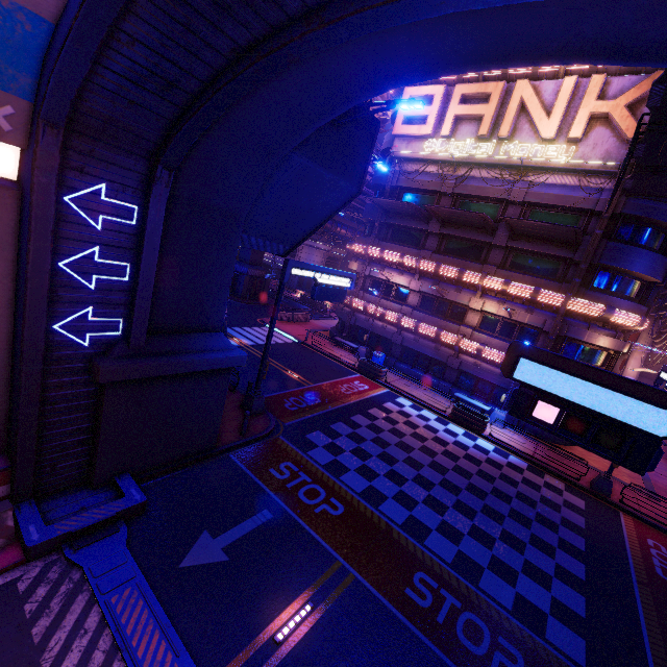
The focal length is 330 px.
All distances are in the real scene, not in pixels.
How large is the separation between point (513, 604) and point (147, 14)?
1579 cm

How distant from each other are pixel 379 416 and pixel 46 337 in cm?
1584

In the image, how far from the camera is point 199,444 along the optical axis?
11.8 meters

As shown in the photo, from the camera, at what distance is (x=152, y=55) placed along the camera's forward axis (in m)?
5.72

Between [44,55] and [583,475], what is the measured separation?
25.2 metres

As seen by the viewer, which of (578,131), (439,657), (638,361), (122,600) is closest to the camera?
(122,600)

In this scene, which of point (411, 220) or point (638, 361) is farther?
point (638, 361)

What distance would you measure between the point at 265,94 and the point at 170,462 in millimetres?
10934

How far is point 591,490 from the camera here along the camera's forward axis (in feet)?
57.3

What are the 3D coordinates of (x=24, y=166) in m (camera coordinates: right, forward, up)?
(-6.12, 6.60, 3.31)

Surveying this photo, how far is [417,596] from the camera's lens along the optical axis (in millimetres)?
9148

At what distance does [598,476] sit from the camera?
17.7 meters

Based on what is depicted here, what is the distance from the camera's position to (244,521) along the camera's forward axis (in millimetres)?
9945

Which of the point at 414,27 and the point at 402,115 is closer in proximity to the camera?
the point at 414,27

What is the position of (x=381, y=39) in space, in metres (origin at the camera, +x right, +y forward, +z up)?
(0.86, 5.93, 5.23)

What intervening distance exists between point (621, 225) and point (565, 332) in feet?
23.3

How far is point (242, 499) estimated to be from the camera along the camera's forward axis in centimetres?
1072

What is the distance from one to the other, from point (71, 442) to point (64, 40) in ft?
28.4

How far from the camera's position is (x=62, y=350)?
25.9 ft

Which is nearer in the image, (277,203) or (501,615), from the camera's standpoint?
(501,615)

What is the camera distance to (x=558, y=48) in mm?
5172

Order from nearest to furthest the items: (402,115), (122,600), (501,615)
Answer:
(122,600) < (501,615) < (402,115)

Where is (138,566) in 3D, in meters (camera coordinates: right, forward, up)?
(-4.64, 7.92, -5.53)
